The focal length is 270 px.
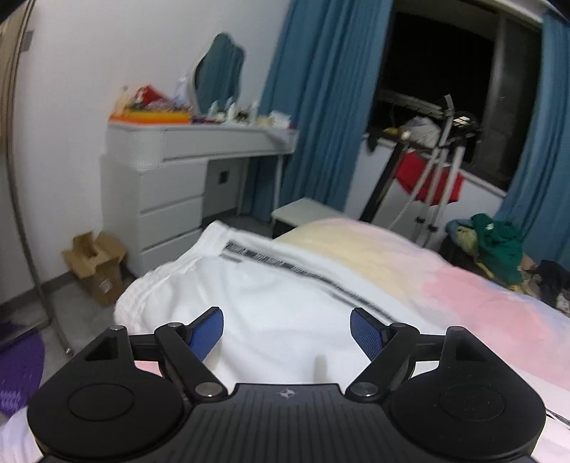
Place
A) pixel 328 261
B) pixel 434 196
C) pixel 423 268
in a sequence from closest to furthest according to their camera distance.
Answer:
pixel 328 261 < pixel 423 268 < pixel 434 196

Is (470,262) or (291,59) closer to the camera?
(470,262)

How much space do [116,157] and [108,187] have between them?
0.536 ft

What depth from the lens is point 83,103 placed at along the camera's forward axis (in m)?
0.786

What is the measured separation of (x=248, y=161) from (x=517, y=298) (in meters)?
1.976

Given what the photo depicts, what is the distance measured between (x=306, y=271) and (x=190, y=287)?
173 millimetres

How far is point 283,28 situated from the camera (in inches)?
63.04

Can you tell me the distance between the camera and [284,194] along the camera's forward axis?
2084mm

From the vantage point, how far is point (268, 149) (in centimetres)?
159.4

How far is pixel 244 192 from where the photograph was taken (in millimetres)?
2171

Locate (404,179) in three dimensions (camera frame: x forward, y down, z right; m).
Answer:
(1.352, -0.382, 0.631)

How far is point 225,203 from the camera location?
2.092 meters

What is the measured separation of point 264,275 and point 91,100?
1.192 m

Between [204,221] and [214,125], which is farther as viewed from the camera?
[204,221]

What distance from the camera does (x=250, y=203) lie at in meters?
2.215

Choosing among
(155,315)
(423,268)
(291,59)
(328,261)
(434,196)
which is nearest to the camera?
(155,315)

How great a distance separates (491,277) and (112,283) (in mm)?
1882

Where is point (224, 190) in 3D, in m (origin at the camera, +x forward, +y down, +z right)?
(2.012, -0.455, -0.505)

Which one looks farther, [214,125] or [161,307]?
[214,125]

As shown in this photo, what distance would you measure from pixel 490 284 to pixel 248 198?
75.44 inches

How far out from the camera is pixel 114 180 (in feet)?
3.244

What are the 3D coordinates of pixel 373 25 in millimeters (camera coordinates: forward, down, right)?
(1343, -1596, 597)

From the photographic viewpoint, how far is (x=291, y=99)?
1.815 metres
